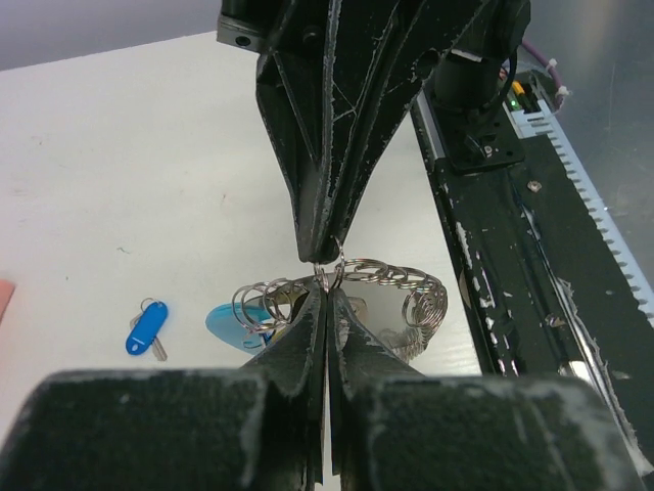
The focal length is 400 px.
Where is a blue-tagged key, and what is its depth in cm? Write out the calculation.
Position in the image: (150, 321)
Endpoints: (132, 354), (160, 302)
Apparent size = sqrt((160 - 132)^2 + (354 - 302)^2) = 59 px
True size: about 4.8 cm
Depth = focal length * true size / apparent size = 400 * 4.8 / 59 = 32.5 cm
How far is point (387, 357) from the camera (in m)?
0.084
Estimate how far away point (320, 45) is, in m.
0.142
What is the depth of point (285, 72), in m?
0.144
